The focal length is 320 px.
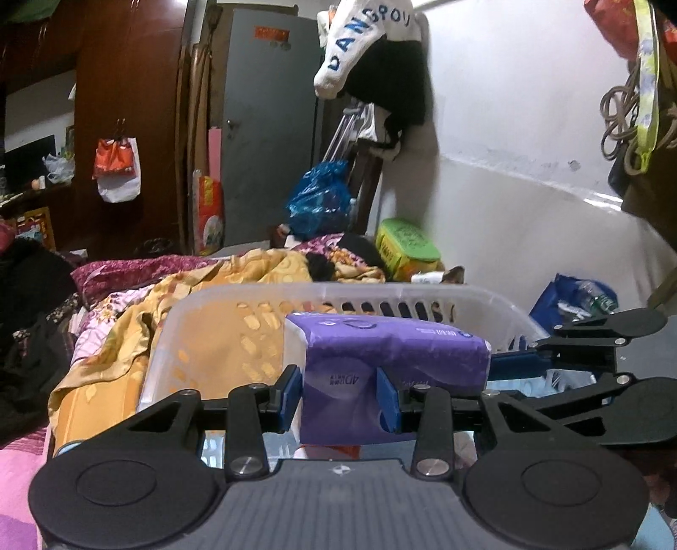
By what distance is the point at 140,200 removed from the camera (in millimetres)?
1760

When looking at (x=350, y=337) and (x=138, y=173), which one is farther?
(x=138, y=173)

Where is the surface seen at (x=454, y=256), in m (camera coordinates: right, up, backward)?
(0.414, 0.161, -1.075)

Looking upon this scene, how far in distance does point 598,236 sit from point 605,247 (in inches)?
1.30

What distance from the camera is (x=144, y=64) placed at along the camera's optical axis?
129.4cm

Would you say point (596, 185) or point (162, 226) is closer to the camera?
point (596, 185)

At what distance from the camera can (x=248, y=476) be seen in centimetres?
6.0

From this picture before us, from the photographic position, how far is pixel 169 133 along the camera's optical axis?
5.347 feet

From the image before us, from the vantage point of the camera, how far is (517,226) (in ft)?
2.622

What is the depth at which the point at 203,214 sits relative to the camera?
2122 mm

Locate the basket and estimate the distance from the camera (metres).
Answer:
(237, 296), 0.219 metres

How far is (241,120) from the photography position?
79.52 inches

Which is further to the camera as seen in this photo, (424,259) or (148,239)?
(148,239)

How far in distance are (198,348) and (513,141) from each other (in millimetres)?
962

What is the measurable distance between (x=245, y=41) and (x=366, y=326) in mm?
2558

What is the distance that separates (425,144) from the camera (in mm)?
1117

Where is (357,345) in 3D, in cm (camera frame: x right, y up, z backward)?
(0.8, -2.0, -14.2)

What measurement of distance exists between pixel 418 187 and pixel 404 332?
1.197 metres
